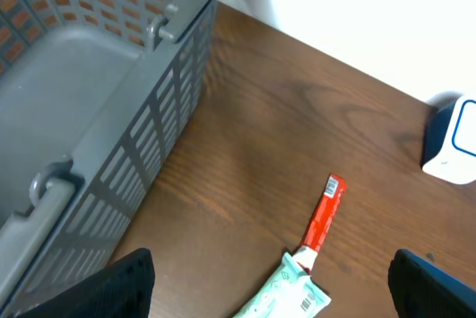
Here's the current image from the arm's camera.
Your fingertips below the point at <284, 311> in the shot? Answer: no
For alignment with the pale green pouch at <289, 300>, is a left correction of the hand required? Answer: no
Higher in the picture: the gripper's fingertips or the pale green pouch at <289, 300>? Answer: the gripper's fingertips
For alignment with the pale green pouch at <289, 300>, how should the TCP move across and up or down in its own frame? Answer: right: 0.03 metres; down: 0.25 metres
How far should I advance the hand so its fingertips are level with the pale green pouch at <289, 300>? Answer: 0.18 metres
